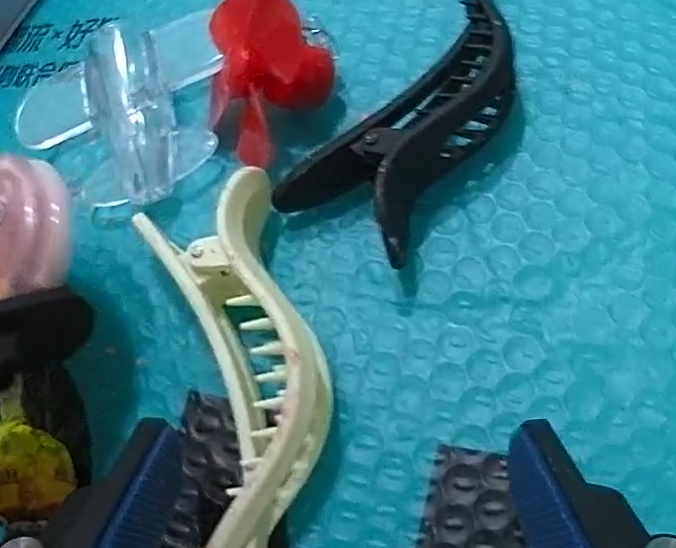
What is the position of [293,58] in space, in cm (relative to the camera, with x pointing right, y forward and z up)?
(-1.1, 14.6, 5.4)

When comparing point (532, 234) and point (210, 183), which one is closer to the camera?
point (532, 234)

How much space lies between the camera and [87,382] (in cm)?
15.1

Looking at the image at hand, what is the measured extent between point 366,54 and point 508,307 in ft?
0.291

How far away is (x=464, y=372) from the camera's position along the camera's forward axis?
0.132m

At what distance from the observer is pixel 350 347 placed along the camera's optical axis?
14.1cm

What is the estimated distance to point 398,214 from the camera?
5.39 inches

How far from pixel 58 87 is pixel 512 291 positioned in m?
0.168

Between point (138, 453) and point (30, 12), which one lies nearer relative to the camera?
point (138, 453)

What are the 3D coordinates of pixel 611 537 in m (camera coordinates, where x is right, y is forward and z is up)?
(0.040, 0.077, -0.039)

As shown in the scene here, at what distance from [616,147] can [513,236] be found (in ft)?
0.126

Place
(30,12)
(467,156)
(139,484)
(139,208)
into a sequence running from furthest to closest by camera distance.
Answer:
1. (30,12)
2. (139,208)
3. (467,156)
4. (139,484)

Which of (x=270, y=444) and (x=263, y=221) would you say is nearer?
(x=270, y=444)

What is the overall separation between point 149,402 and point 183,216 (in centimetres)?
5.2

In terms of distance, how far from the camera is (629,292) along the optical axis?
13.0cm

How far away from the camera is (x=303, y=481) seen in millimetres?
125

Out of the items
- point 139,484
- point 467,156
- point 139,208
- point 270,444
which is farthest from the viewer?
point 139,208

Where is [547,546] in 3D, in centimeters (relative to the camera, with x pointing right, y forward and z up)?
(3.5, 9.0, -4.5)

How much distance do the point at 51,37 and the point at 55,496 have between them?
0.180 m

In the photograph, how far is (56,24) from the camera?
21.9cm

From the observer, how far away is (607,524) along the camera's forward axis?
0.080m

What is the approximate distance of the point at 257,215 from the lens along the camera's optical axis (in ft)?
0.495

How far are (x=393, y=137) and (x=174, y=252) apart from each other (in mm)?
58
